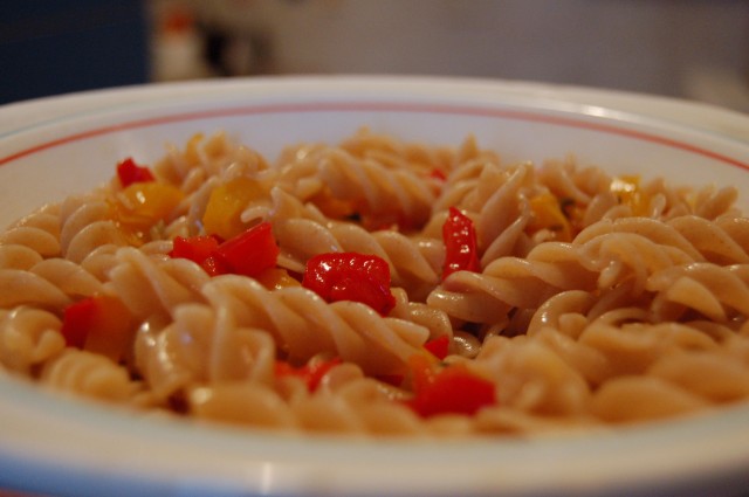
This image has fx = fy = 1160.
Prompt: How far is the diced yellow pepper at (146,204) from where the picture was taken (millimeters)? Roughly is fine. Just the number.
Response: 265

